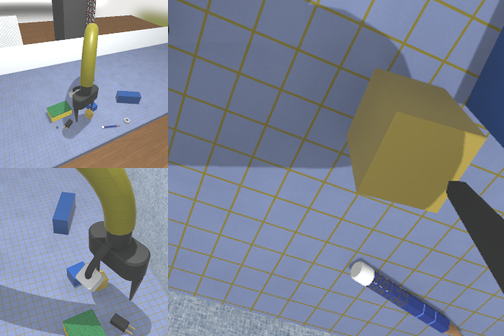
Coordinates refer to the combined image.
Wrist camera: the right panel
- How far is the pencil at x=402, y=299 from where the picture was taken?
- 0.203 meters
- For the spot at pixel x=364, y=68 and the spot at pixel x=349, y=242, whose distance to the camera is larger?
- the spot at pixel x=349, y=242
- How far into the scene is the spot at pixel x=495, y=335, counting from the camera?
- 0.244 meters
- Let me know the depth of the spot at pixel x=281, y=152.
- 0.153 meters
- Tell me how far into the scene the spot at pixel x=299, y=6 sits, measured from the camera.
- 0.118 meters
